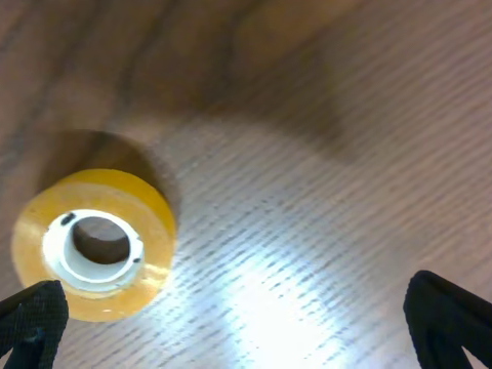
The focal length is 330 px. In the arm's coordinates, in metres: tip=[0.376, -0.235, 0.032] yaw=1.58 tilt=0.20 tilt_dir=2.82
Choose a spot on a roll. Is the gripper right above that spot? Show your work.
Roll: at (111, 288)
Spot straight below the gripper: (216, 242)
Offset right in the image ≈ -0.040 m
Offset up in the image ≈ -0.012 m
Image right, in the arm's axes = (cos(yaw), sin(yaw)) = (cos(1.58), sin(1.58)) = (-0.009, 1.000)
Image up, in the arm's axes = (-sin(yaw), cos(yaw)) = (-1.000, -0.009)
Move = offset right · image right + offset up · image up = -0.040 · (-0.009, 1.000) + (-0.012) · (-1.000, -0.009) = (0.012, -0.040) m
Goal = tip + move = (0.376, -0.235) + (0.012, -0.040) = (0.388, -0.275) m
Distance to move = √(0.012² + (-0.040)²) = 0.042 m
Lined up (within 0.02 m)? 0.042 ≥ 0.02, so no
